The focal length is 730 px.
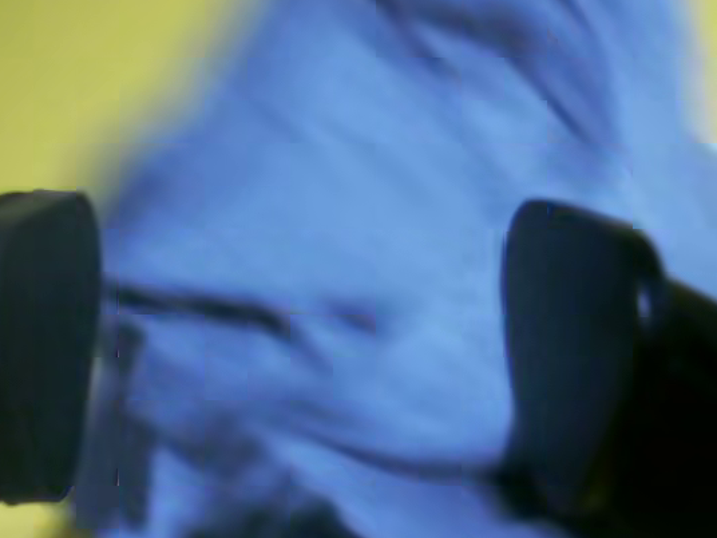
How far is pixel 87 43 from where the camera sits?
0.26 meters

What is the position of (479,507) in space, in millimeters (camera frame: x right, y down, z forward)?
(34, 69, 214)

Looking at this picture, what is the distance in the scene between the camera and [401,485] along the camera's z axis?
0.708 feet

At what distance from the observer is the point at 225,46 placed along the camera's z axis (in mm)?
262

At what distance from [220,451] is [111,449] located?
0.03 metres

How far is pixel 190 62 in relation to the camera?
0.26 m

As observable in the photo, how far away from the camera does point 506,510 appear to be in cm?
21.4

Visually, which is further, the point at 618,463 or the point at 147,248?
the point at 147,248

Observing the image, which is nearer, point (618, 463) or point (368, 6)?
point (618, 463)

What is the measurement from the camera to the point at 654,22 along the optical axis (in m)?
0.26

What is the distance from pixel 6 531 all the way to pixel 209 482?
6.3 cm

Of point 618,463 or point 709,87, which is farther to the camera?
point 709,87

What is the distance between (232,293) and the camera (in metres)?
0.23

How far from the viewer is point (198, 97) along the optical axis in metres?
0.26

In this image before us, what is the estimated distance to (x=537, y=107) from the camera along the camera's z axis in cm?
25.7

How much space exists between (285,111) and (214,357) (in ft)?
0.29

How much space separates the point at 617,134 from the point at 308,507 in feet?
0.51

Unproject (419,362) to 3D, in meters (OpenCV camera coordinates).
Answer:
(0.018, 0.029, 0.230)

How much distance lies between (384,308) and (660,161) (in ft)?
0.33

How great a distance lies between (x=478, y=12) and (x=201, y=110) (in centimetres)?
10.2

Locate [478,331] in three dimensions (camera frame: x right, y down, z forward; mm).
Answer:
(37, 20, 234)
